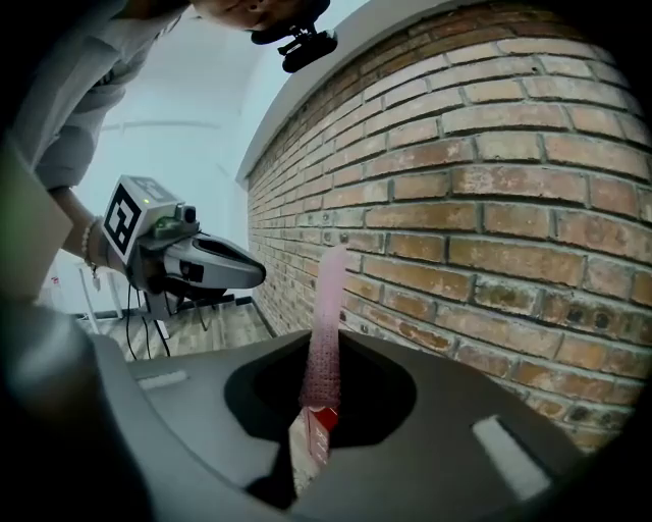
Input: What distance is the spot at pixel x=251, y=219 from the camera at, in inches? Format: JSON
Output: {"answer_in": 56.0}
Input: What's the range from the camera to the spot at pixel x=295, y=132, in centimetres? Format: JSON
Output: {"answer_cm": 60.2}
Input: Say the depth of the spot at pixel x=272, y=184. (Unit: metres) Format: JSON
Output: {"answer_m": 0.870}
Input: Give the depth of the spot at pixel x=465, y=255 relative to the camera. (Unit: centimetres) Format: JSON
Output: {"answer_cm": 20.4}
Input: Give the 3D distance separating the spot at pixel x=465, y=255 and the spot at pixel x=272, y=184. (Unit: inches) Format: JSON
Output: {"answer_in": 38.6}
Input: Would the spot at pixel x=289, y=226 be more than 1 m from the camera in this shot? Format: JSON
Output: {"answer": false}
